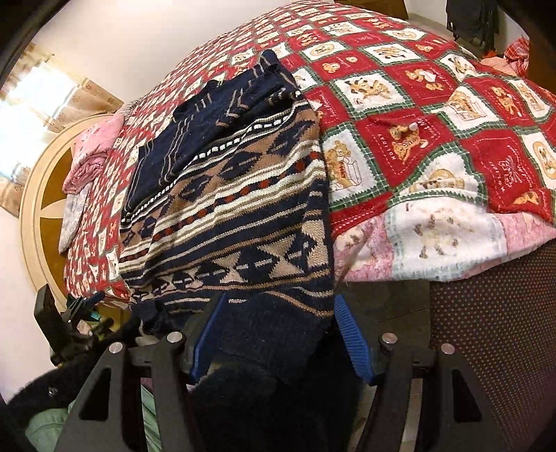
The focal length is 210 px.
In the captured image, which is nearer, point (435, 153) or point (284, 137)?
point (435, 153)

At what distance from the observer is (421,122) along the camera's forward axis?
168mm

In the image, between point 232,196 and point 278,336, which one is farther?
point 232,196

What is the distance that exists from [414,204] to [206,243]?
251 mm

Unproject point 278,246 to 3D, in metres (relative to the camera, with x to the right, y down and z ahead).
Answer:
(-0.001, 0.008, 0.243)

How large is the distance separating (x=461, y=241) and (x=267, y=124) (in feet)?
0.864

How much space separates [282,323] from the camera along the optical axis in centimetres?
19.6

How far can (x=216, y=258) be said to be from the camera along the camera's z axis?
276 millimetres

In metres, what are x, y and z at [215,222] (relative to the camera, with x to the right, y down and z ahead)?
(-0.085, -0.023, 0.276)

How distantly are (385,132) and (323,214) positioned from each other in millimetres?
126

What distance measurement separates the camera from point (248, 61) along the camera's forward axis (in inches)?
17.01

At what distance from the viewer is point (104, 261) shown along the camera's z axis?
0.461 meters

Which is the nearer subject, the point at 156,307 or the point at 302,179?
the point at 302,179

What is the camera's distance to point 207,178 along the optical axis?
290 millimetres

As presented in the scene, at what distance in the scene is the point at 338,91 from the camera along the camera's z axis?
23.7 cm

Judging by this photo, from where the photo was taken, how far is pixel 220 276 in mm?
274

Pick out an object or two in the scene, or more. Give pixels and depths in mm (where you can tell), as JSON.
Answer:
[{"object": "red patchwork quilt", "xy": [434, 115], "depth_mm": 152}, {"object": "knitted sweater", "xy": [229, 212], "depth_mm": 269}, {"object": "black bag", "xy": [475, 21]}, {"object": "pink folded blanket", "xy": [93, 152]}, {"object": "cream headboard", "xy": [38, 194]}]

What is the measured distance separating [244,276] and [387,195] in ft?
0.615
